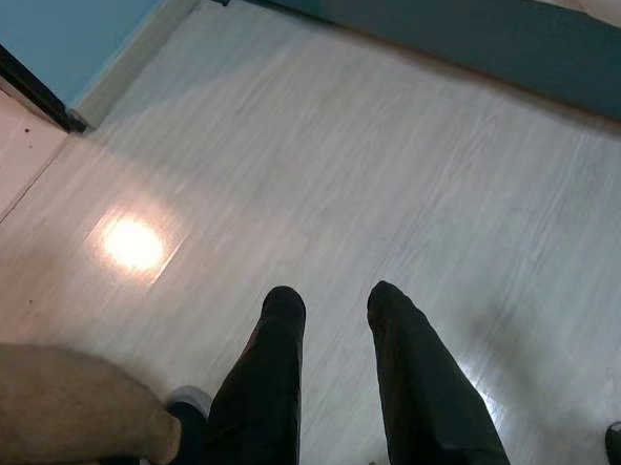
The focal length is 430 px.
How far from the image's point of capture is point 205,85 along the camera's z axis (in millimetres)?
876

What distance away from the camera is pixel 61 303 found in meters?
0.731

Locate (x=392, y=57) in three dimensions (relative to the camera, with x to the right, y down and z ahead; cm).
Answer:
(15.8, -33.9, 82.8)

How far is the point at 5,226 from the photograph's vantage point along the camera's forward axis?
0.813 m

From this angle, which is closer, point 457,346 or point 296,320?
point 296,320

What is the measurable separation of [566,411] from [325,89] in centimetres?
65.3

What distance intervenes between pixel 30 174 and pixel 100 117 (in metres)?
0.179

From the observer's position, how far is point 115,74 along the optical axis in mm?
855

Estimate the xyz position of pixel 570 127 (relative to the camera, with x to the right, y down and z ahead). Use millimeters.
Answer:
(432, -175, 713)

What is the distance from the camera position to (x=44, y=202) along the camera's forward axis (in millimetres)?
822

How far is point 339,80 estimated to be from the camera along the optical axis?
82.5 cm

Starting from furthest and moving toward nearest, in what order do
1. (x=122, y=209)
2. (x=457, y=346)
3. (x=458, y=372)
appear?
1. (x=122, y=209)
2. (x=457, y=346)
3. (x=458, y=372)

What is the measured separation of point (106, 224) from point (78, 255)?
0.074 meters

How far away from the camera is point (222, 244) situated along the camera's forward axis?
28.92 inches

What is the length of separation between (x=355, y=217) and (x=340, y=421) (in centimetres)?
31.5

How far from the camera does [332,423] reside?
1.989 feet

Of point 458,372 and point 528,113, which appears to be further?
point 528,113

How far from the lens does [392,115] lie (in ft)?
2.554

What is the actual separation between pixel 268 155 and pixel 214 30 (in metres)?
0.357

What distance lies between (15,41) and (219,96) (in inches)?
13.67

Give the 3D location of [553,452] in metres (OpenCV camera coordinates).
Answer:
(0.315, 0.287, 0.555)

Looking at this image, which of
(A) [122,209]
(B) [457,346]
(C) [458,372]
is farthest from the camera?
(A) [122,209]

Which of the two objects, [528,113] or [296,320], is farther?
[528,113]
